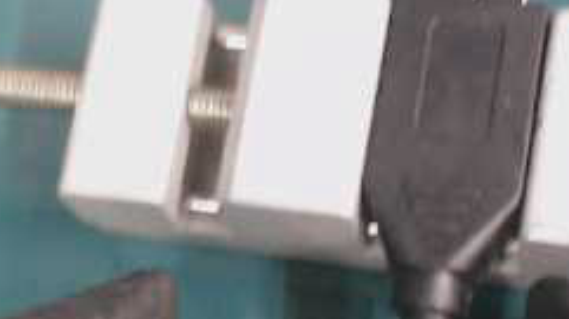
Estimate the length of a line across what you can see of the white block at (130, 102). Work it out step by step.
Actual span ≈ 1.1 cm
Endpoints: (81, 95), (186, 111)
Apparent span = √((186 - 81)² + (111 - 95)²) = 106 px
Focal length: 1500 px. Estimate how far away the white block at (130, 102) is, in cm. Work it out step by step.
Depth = focal length × actual span / apparent span = 1500 × 1.1 / 106 = 15.6 cm
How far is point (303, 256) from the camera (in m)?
0.169
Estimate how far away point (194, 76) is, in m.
0.163
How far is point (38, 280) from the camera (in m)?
0.174
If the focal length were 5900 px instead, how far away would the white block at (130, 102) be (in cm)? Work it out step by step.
Depth = focal length × actual span / apparent span = 5900 × 1.1 / 106 = 61.2 cm
